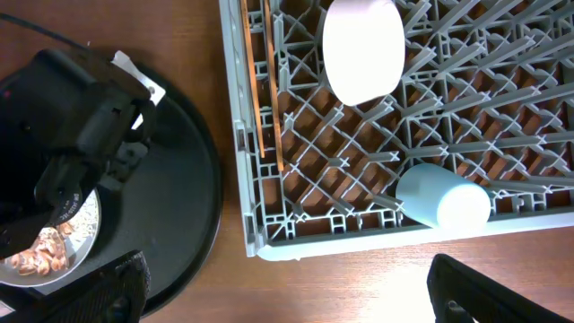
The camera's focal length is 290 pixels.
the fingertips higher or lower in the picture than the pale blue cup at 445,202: lower
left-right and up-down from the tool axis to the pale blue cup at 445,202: 16.4 cm right, 9.1 cm down
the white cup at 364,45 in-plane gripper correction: 8.1 cm right, 5.5 cm up
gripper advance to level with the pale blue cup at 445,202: 18.2 cm
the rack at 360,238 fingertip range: 30.6 cm
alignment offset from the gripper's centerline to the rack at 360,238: 9.7 cm right, 17.7 cm down
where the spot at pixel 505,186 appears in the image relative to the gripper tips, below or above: above
